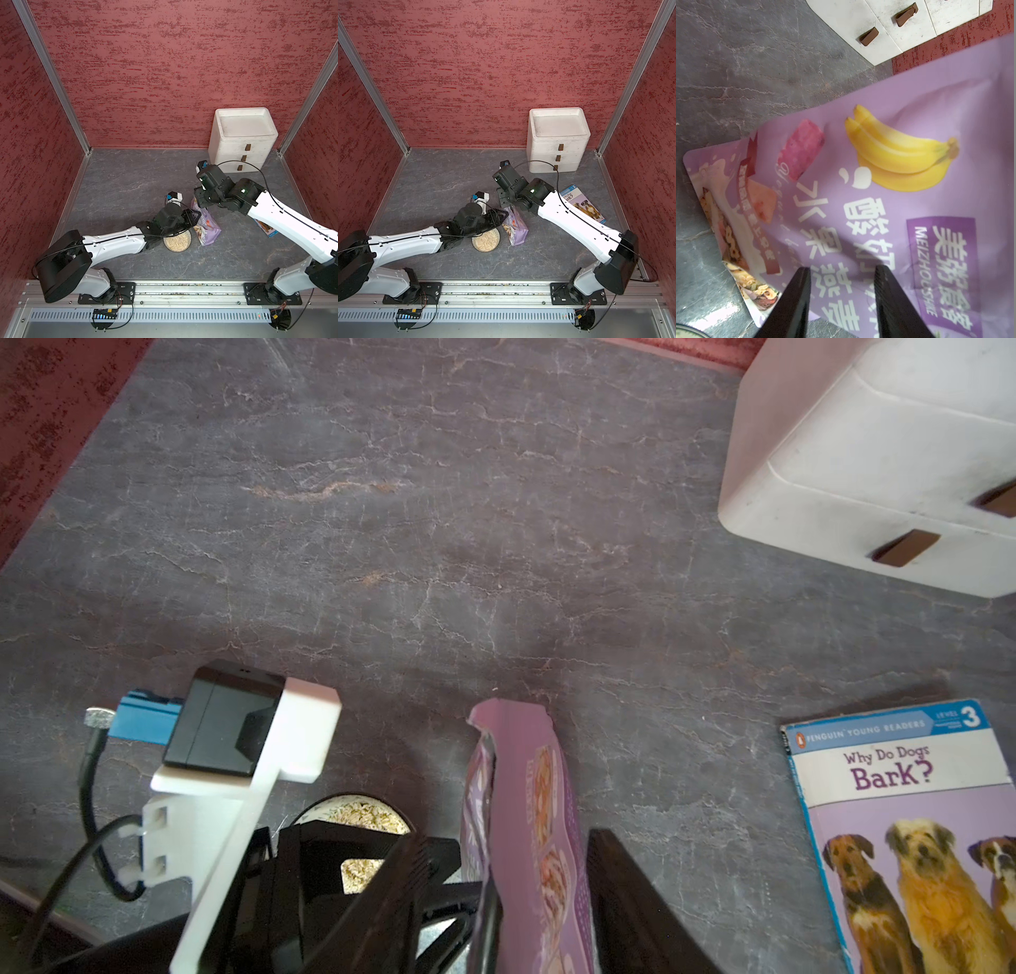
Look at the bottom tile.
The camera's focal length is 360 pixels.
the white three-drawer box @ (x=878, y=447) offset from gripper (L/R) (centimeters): right: 25
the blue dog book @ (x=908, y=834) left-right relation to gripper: right
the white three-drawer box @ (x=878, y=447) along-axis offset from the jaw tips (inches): 8
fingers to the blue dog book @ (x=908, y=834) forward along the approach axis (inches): 5
